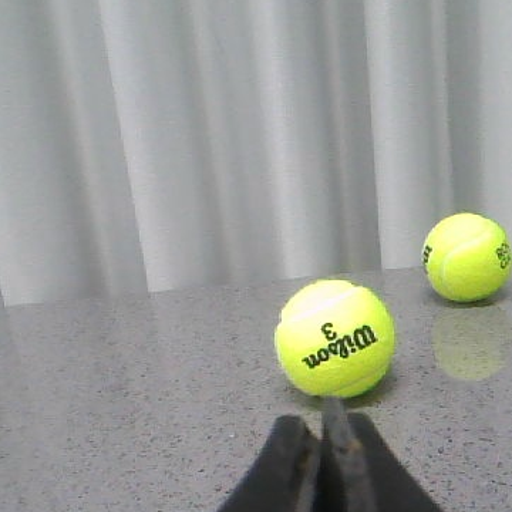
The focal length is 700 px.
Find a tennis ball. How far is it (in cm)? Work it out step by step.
Position in the image: (334, 339)
Opposite edges: (275, 339), (394, 339)
Size in the image = 394 − 275 = 119 px
Real size ≈ 6.6 cm
Depth = focal length × real size ÷ size in the image = 700 × 6.6 ÷ 119 = 38.8 cm
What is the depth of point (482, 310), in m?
0.53
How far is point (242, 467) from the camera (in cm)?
33.9
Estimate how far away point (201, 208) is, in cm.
67.7
